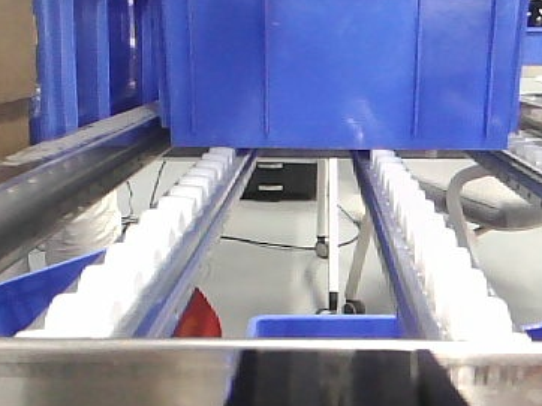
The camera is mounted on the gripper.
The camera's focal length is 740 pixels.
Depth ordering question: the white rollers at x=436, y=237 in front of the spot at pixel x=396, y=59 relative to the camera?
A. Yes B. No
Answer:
A. Yes
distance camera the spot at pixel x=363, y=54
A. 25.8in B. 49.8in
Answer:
A. 25.8in
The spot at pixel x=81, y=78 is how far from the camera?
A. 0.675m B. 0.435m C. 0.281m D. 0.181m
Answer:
A. 0.675m
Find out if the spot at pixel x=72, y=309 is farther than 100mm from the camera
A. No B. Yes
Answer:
B. Yes
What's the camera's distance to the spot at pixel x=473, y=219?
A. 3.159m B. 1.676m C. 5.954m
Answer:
B. 1.676m
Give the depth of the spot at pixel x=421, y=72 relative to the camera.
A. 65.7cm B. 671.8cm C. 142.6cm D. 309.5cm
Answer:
A. 65.7cm
